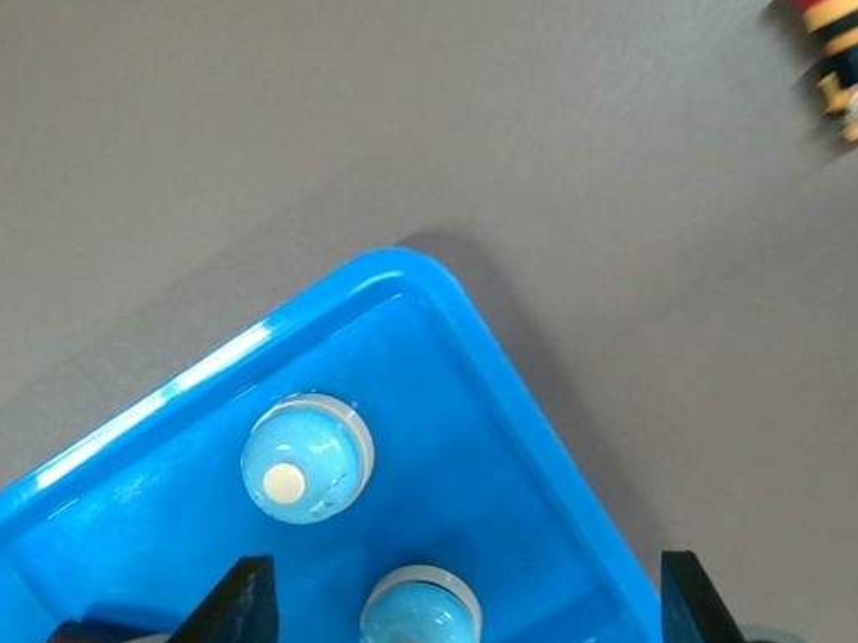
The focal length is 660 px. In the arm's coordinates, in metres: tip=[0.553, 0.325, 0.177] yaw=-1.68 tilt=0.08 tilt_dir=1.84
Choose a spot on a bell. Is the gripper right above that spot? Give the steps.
Bell: at (417, 631)
Where the gripper would land: (509, 407)
Offset right in the picture ~ -0.046 m
Offset up in the picture ~ -0.112 m
Picture right, in the arm's axes = (cos(yaw), sin(yaw)) = (cos(-1.68), sin(-1.68)) = (-0.109, -0.994)
Picture up, in the arm's axes = (-sin(yaw), cos(yaw)) = (0.994, -0.109)
Move = offset right * picture right + offset up * picture up = -0.046 * (-0.109, -0.994) + (-0.112) * (0.994, -0.109) = (-0.106, 0.058) m
New position = tip + move = (0.553, 0.325) + (-0.106, 0.058) = (0.447, 0.383) m
Distance to move = sqrt((-0.106)**2 + 0.058**2) = 0.121 m
Lined up (within 0.02 m)? 0.121 >= 0.02, so no
